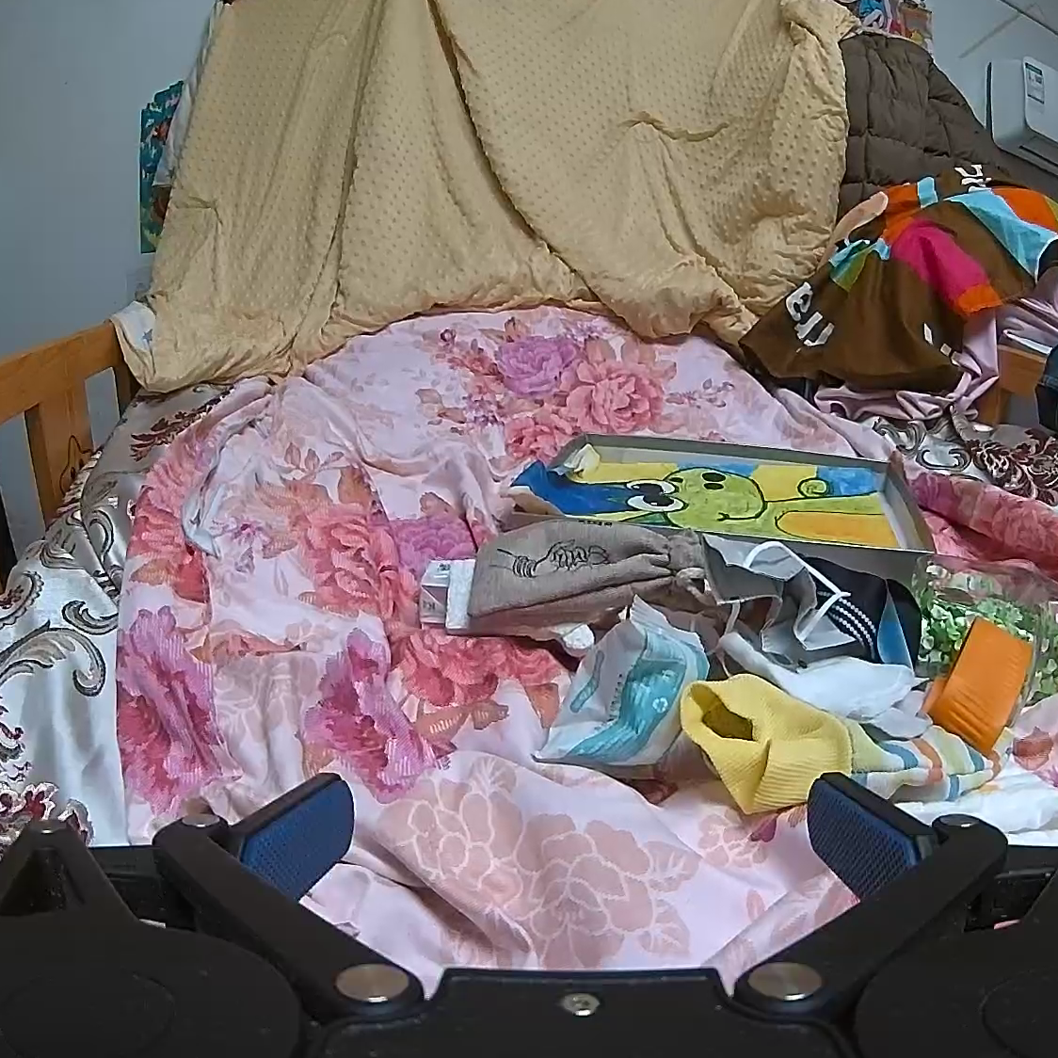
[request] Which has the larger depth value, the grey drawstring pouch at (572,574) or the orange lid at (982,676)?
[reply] The grey drawstring pouch
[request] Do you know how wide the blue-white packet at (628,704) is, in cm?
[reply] 5.6 cm
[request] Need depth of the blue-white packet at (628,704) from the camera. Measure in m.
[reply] 0.319 m
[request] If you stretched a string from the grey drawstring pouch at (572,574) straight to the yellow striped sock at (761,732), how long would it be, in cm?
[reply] 15.5 cm
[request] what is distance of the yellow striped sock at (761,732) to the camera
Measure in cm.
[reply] 31.6 cm
